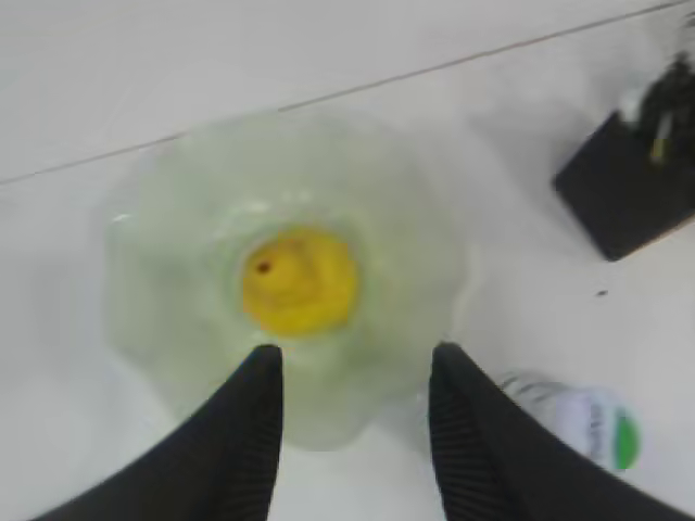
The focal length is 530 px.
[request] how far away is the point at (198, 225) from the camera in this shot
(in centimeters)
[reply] Around 36.2 centimeters
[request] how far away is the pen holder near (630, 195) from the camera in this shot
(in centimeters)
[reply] Around 33.4 centimeters
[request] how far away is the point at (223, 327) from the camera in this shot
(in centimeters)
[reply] Around 35.5 centimeters
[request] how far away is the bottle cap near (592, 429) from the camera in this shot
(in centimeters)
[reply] Around 18.8 centimeters
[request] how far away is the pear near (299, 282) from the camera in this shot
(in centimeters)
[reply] Around 29.1 centimeters
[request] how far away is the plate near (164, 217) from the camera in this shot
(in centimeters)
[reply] Around 33.9 centimeters
